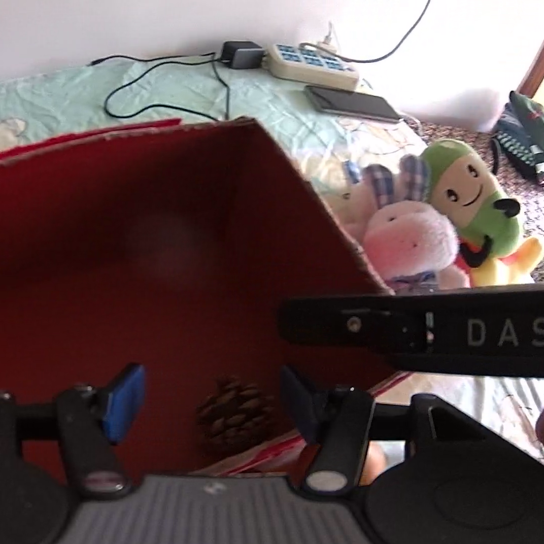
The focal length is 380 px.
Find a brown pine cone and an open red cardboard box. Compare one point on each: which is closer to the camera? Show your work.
Brown pine cone: pixel (234, 416), depth ≈ 22.0 cm
Open red cardboard box: pixel (43, 257), depth ≈ 26.6 cm
Depths: 22.0 < 26.6
Closer: brown pine cone
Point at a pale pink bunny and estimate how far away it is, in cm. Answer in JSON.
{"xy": [408, 242], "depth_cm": 25.4}
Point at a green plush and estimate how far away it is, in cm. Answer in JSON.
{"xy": [469, 195], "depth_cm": 28.0}
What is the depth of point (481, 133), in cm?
98.4
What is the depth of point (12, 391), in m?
0.234
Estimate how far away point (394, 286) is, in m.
0.282
